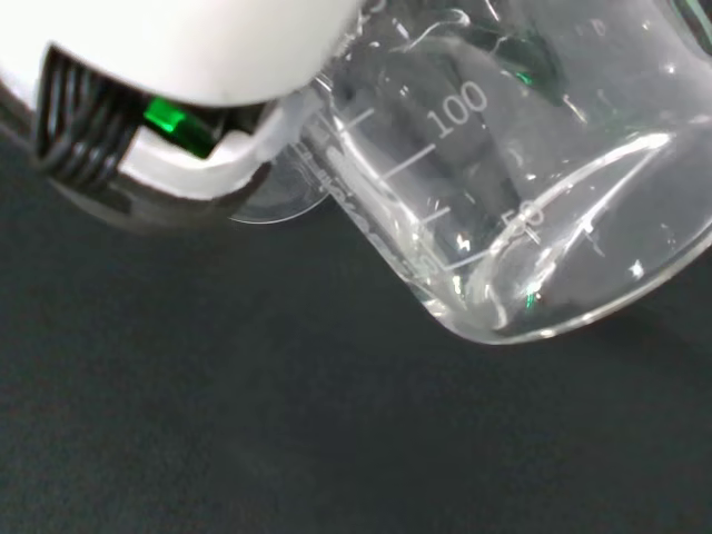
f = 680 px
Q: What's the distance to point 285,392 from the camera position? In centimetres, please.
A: 22.7 centimeters
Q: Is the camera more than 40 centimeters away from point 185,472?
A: No
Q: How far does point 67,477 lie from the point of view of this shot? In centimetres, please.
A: 21.9 centimeters
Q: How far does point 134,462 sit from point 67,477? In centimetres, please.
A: 2.1 centimeters
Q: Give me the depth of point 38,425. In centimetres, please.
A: 22.4 centimeters
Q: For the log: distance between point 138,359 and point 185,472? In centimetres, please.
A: 4.1 centimeters
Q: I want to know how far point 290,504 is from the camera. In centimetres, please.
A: 21.6 centimeters
